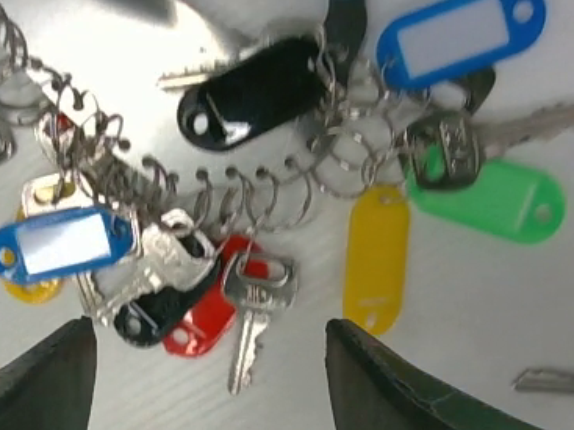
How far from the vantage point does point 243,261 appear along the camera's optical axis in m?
0.201

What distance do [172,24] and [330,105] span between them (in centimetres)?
5.6

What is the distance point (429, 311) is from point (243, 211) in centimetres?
6.9

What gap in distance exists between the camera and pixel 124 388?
212mm

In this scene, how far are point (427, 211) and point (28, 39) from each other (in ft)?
0.459

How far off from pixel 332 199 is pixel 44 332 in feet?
0.369

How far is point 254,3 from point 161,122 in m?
0.046

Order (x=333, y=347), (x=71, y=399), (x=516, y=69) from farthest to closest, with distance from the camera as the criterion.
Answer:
(x=516, y=69)
(x=333, y=347)
(x=71, y=399)

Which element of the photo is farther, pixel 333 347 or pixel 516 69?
pixel 516 69

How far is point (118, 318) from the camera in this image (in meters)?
0.206

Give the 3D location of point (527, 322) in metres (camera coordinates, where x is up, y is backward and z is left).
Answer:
(-0.035, -0.202, -0.076)

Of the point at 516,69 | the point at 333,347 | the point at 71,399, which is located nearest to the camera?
the point at 71,399

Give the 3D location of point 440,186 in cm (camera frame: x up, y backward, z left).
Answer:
(0.8, -19.4, -4.6)

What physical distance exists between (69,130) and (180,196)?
0.043 meters

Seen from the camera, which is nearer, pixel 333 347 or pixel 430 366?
pixel 333 347

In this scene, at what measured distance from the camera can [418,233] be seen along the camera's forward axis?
19.9 centimetres

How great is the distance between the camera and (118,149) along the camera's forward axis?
0.199 metres

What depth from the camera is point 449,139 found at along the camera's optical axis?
0.632ft

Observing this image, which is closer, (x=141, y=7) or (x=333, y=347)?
(x=333, y=347)

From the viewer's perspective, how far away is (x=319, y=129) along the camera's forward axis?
7.70 inches

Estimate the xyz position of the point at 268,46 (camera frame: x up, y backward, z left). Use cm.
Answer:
(5.1, -19.0, 0.6)

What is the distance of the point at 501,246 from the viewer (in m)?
0.199

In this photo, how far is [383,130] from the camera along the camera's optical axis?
0.642ft
